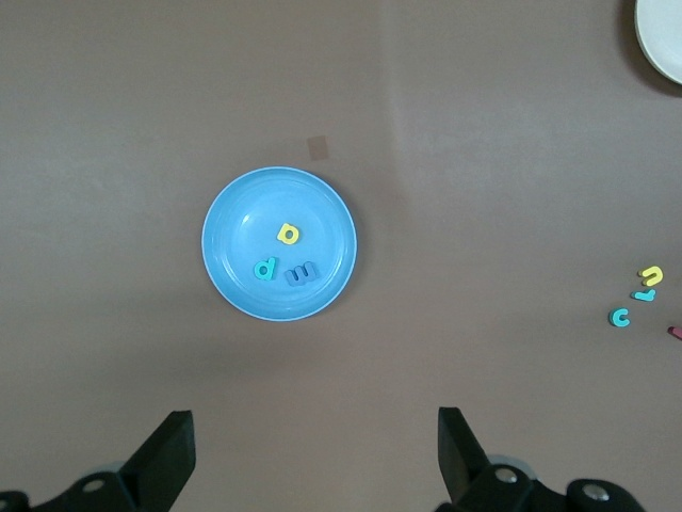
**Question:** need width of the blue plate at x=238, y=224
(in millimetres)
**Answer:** 199 mm

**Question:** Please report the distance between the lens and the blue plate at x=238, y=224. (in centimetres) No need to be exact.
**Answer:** 54 cm

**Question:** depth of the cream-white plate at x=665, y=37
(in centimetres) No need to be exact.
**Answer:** 51 cm

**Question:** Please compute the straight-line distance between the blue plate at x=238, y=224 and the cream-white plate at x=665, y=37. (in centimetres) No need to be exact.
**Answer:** 58 cm

